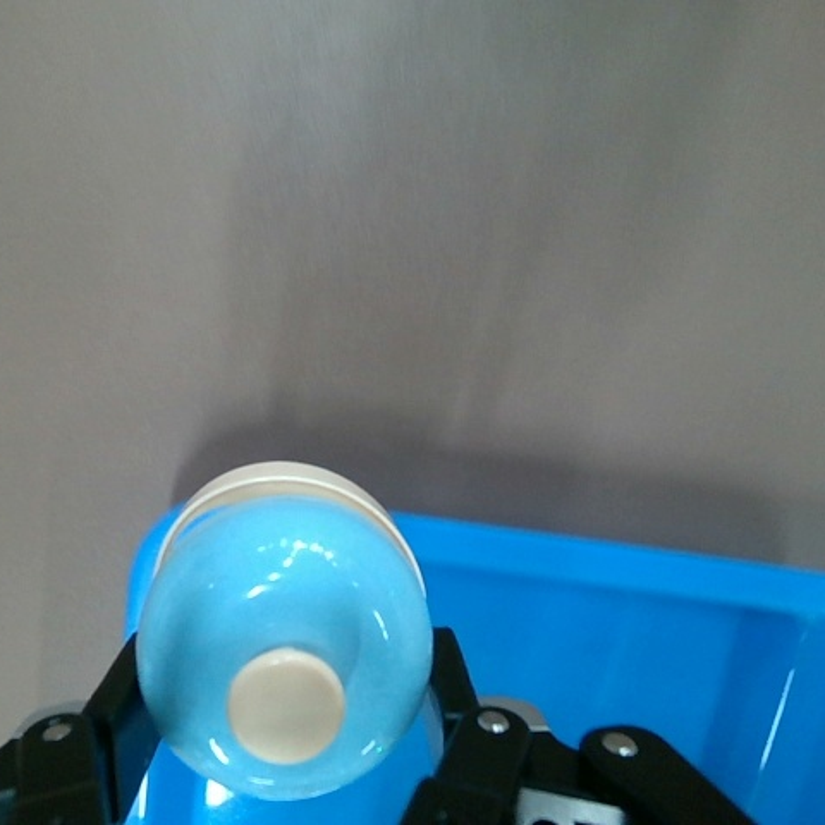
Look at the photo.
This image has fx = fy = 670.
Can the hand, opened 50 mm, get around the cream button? yes
